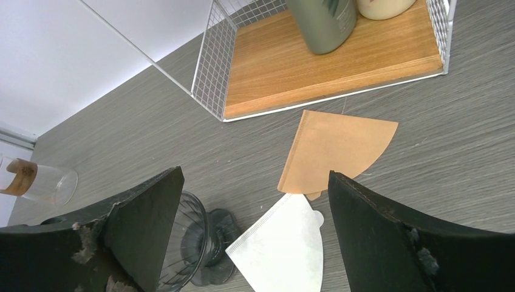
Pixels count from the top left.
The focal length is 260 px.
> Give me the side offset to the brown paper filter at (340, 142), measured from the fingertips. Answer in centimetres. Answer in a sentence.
Centering the tool tip on the brown paper filter at (340, 142) calls for a sideways translation of 10.0 centimetres to the right.
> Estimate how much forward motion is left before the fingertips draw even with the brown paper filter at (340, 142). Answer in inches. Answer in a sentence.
Projected onto the approach axis, the distance from the fingertips to the brown paper filter at (340, 142) comes to 4.8 inches.
